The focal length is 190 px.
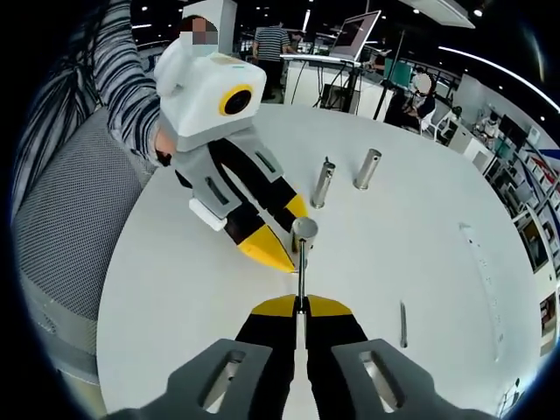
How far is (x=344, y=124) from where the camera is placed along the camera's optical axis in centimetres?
44.8

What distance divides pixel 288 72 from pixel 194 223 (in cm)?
201.1

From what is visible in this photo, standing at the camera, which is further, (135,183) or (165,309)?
(135,183)

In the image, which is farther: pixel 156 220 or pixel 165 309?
pixel 156 220

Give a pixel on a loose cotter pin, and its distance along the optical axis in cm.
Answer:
[404, 325], 14.6 cm

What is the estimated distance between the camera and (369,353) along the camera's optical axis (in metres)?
0.049

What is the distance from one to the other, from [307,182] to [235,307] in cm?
19.3

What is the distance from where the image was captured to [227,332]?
0.133 m

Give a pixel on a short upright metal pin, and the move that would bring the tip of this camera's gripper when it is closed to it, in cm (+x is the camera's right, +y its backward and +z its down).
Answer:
[304,232], offset (0.6, -0.9, -4.9)

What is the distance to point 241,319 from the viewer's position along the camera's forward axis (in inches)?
5.65

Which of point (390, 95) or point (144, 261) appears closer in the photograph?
point (144, 261)

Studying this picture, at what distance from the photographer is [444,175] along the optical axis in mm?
383

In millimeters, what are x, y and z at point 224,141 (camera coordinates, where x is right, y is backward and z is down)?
(-58, -146, -64)

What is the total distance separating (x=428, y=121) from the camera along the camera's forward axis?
1.631 m

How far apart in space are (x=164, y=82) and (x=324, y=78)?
205.9cm

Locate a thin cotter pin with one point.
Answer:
[301,273]

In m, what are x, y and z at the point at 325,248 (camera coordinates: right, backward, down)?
(0.038, -0.202, 0.037)

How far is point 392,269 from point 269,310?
6.67 inches

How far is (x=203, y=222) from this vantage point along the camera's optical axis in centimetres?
20.4

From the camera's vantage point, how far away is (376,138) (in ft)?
1.394
